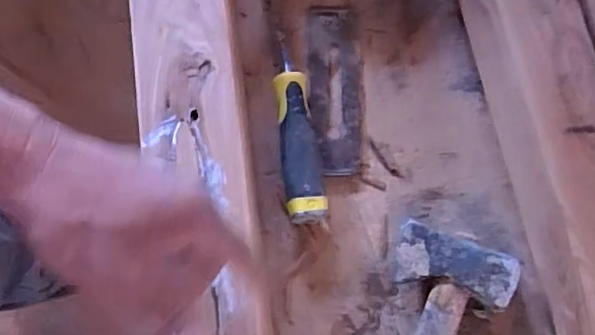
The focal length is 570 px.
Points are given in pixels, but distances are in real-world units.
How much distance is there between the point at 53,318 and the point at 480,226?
96.2 cm

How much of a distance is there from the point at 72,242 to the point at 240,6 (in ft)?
1.045

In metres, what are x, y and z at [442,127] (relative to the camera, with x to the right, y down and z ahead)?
(0.125, -0.035, 0.490)

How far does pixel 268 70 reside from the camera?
1.668 feet

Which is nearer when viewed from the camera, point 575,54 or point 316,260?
point 575,54

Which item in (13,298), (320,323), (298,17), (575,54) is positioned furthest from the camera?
(13,298)

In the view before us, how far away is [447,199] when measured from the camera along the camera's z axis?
48.0 cm

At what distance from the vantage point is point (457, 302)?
1.420 ft

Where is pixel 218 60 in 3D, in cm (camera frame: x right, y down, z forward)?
(-5.8, -8.0, 42.2)

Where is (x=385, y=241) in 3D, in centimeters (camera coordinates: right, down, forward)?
(7.3, 6.1, 47.2)

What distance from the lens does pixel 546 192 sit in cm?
40.1

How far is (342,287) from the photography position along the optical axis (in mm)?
466

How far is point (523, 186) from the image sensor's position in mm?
423

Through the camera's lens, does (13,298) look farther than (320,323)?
Yes

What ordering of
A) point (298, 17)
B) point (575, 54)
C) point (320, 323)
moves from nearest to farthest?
1. point (575, 54)
2. point (320, 323)
3. point (298, 17)

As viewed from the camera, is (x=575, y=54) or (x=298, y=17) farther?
(x=298, y=17)

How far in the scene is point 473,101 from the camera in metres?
0.497

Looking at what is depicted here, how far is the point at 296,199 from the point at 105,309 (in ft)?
2.817

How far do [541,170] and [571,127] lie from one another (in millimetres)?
35

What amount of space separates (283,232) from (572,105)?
24.0cm

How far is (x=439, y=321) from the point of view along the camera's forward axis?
1.414 feet

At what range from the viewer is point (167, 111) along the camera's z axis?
1.370 feet

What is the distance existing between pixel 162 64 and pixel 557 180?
0.297 meters
